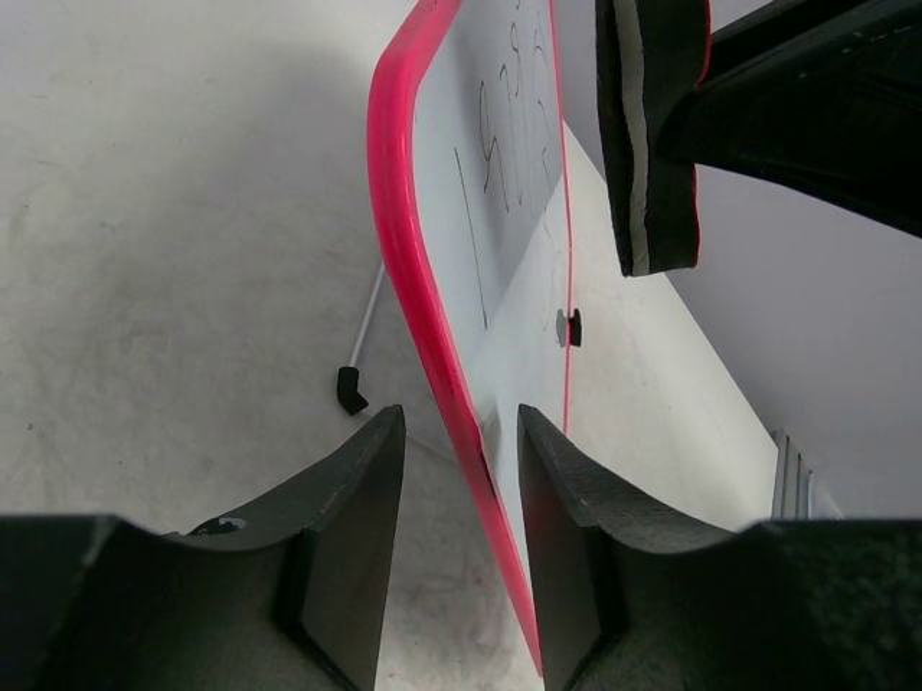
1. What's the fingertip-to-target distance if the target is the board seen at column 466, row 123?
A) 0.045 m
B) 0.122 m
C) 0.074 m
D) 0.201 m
C
